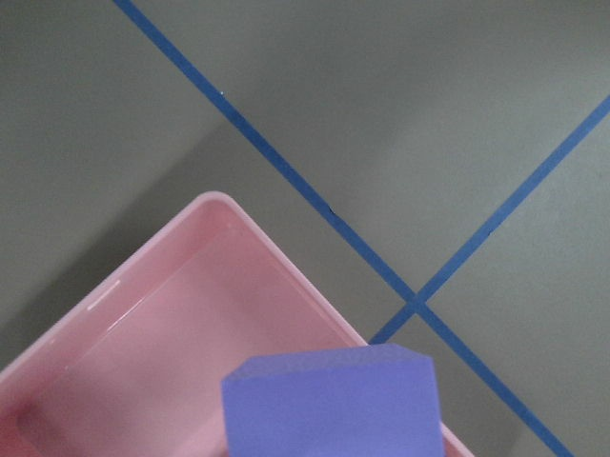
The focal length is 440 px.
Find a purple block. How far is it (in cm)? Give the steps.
Position in the image: (355, 402)
Edge pixels: (223, 400), (437, 400)
Size in pixels = 437 − 223 = 214 px
Actual size ≈ 6.5 cm
Distance from the camera = focal length × actual size / size in pixels = 440 × 6.5 / 214 = 13.4 cm
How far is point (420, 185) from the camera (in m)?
0.352
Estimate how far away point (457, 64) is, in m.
0.358
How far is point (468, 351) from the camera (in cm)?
34.8
